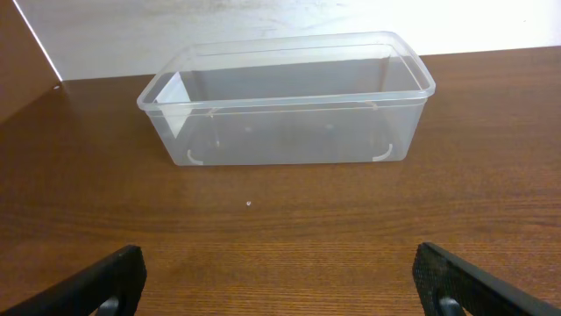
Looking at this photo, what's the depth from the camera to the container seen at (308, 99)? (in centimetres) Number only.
29.2
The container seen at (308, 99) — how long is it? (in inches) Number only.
12.0
